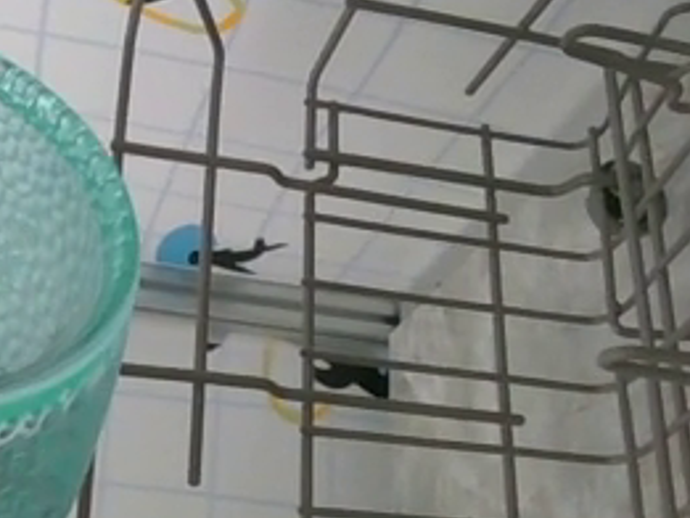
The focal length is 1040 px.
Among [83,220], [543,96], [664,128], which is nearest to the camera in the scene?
[83,220]

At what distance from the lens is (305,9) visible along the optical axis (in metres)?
0.53

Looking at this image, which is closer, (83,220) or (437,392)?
(83,220)

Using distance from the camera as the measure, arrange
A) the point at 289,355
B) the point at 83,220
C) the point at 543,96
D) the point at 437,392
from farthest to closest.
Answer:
the point at 289,355
the point at 437,392
the point at 543,96
the point at 83,220

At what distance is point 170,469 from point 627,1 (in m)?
0.45

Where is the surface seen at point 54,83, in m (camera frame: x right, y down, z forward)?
(-0.167, -0.101, 0.580)

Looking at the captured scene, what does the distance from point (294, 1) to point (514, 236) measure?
195 millimetres

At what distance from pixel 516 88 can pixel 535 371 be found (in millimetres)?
156

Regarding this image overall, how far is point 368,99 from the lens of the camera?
598 mm

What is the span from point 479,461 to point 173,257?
0.952 ft

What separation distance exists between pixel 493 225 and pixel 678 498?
0.441 ft

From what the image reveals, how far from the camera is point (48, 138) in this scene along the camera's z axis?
0.378ft

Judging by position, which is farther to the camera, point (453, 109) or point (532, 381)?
point (453, 109)

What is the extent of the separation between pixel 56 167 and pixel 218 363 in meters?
0.70

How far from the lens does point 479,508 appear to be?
0.61 meters

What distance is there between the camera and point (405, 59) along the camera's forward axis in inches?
22.26

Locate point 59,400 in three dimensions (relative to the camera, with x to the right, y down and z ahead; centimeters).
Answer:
(-2.8, 1.4, 9.9)

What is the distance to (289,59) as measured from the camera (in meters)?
0.56

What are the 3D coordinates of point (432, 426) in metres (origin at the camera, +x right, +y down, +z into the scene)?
(0.056, 0.111, 0.696)

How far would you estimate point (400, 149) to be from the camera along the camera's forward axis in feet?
2.11

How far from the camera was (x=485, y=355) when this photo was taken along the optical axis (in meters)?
0.63

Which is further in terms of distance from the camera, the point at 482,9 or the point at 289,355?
the point at 289,355

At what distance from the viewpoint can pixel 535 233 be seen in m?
0.59
